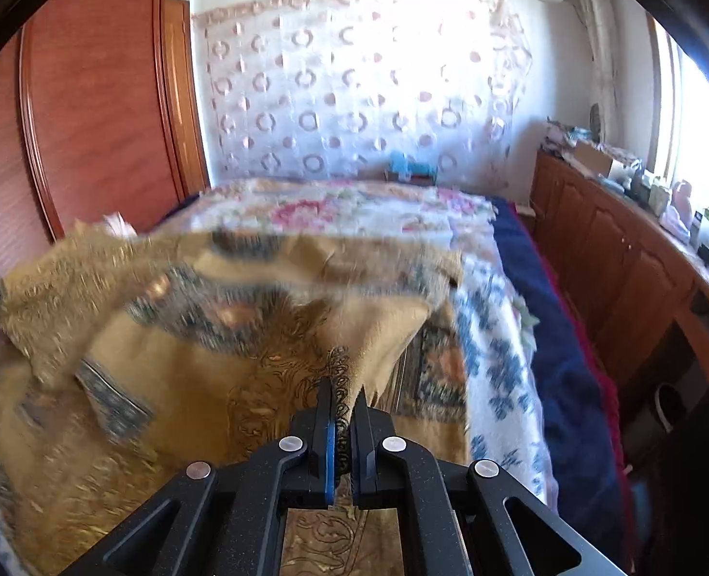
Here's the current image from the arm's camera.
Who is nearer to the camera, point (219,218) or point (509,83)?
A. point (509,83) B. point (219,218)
B. point (219,218)
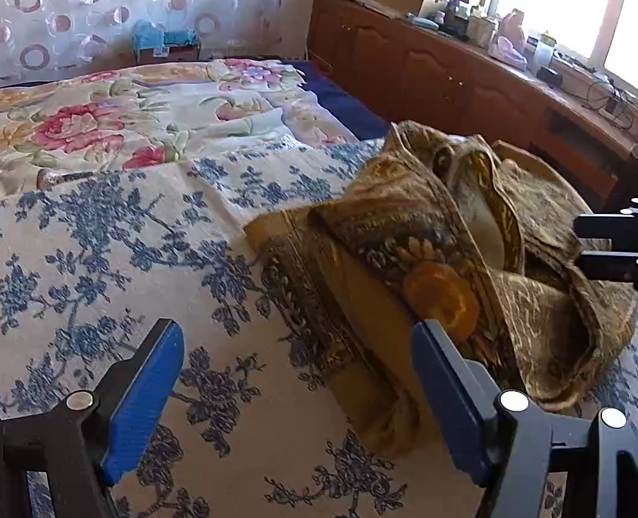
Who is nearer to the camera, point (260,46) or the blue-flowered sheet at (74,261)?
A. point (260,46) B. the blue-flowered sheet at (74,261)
B. the blue-flowered sheet at (74,261)
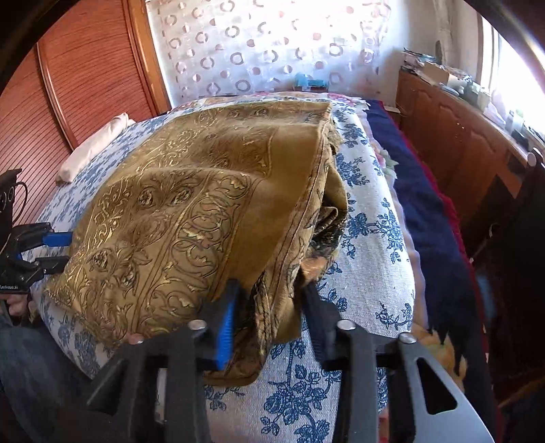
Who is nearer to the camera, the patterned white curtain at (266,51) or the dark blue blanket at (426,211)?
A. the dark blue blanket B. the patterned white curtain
A. the dark blue blanket
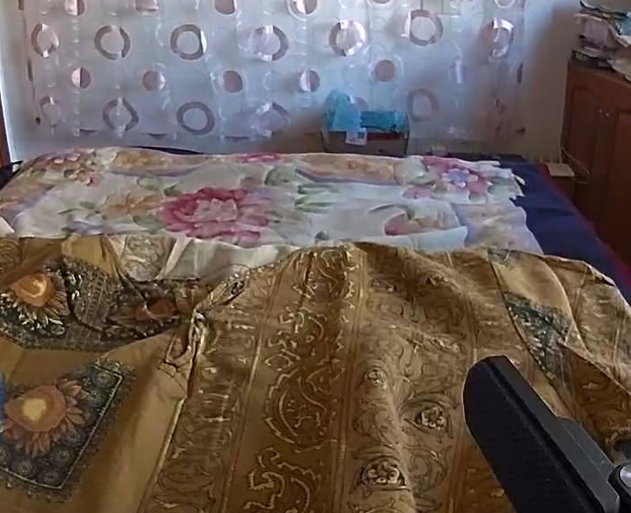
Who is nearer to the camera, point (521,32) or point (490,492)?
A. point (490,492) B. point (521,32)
A. point (490,492)
